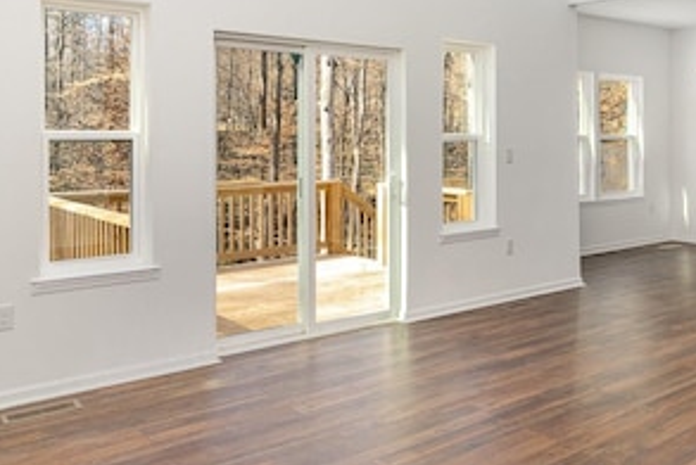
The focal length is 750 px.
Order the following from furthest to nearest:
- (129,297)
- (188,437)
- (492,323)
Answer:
(492,323), (129,297), (188,437)

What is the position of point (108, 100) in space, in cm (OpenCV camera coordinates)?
(-131, -75, 421)

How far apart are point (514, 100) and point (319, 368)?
9.14ft

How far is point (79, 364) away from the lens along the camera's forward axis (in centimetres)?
419

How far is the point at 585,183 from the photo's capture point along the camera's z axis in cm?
801

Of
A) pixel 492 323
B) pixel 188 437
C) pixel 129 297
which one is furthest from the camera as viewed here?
pixel 492 323

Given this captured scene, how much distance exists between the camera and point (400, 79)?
524 centimetres

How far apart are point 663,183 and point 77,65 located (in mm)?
7069

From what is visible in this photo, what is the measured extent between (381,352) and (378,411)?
97 cm

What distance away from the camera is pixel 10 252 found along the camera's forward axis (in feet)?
12.9

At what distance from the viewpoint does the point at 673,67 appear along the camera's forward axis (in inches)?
337

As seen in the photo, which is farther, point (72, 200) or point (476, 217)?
point (476, 217)

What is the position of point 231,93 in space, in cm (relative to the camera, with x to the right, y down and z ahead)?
(-71, -87, 463)

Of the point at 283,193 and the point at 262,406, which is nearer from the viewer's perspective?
the point at 262,406

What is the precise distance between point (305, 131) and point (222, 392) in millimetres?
1741

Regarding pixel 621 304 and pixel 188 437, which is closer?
pixel 188 437

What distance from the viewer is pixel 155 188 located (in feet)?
14.1

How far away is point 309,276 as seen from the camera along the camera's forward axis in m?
5.04

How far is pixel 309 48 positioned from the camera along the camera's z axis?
189 inches

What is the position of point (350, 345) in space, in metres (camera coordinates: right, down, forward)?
(0.03, 0.70, 4.89)

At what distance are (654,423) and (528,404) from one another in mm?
599

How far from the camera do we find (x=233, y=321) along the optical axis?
5.16 m

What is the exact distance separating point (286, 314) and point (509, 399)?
1855mm
